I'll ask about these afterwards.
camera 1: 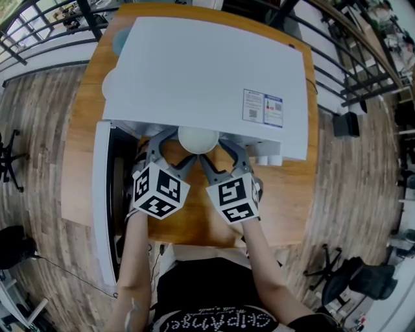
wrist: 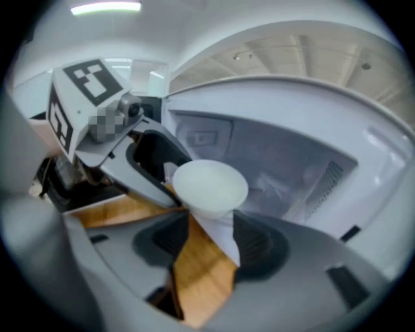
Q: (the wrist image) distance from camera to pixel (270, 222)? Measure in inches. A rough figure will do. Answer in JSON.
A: {"result_in": 2}
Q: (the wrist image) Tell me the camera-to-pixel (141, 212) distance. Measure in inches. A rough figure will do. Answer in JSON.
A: {"result_in": 8}
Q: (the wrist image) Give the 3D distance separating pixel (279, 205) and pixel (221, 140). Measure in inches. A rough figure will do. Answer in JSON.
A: {"result_in": 12}
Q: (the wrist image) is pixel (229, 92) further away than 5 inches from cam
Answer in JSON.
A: {"result": false}
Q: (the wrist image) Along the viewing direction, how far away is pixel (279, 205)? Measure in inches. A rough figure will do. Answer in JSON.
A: {"result_in": 8}
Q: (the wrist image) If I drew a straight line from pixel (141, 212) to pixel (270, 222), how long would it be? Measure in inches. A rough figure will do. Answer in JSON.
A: {"result_in": 11}
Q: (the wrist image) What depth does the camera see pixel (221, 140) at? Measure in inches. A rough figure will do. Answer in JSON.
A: {"result_in": 15}
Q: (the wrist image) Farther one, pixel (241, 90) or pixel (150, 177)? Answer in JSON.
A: {"result": "pixel (150, 177)"}
